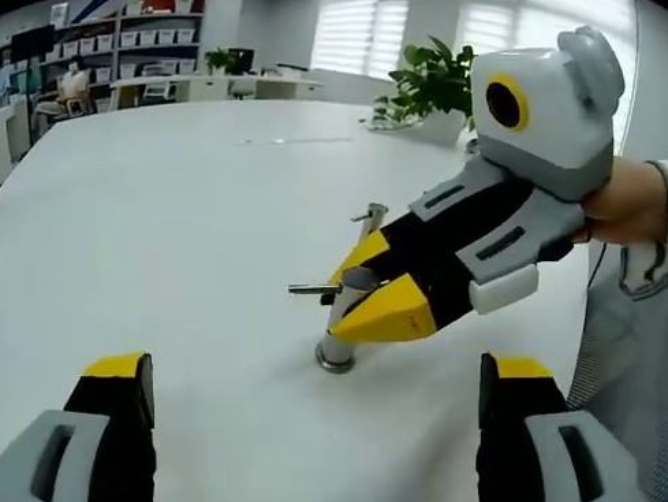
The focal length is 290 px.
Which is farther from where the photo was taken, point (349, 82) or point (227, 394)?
point (349, 82)

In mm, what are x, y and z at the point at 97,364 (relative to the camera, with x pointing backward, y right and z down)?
(-70, -81, 42)

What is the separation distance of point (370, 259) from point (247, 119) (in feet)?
2.194

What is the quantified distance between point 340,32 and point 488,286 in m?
4.180

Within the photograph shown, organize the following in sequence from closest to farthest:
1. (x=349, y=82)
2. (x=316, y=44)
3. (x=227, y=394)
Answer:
(x=227, y=394)
(x=349, y=82)
(x=316, y=44)

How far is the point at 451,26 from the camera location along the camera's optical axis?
6.501 ft

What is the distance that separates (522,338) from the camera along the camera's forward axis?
20.7cm

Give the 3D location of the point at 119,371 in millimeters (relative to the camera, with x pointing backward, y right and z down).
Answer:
(-72, -71, 43)

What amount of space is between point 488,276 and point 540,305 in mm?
222

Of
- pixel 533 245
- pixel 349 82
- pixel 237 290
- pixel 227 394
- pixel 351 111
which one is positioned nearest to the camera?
pixel 533 245

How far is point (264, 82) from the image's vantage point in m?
3.353

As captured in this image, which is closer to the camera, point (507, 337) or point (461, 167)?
point (507, 337)

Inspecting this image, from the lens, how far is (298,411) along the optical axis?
13.7 centimetres

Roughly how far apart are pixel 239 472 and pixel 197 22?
5.429 m

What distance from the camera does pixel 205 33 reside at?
136.24 inches

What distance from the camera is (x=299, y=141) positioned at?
1.818ft

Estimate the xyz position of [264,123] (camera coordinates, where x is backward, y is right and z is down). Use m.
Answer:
(-0.644, -0.168, -0.311)

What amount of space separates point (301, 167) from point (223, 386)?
351mm

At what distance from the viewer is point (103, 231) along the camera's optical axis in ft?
0.696

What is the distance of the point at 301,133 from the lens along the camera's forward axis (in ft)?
2.014

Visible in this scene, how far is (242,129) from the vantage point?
0.574 metres

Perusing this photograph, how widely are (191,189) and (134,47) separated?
4941 mm

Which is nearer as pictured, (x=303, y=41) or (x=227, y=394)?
(x=227, y=394)
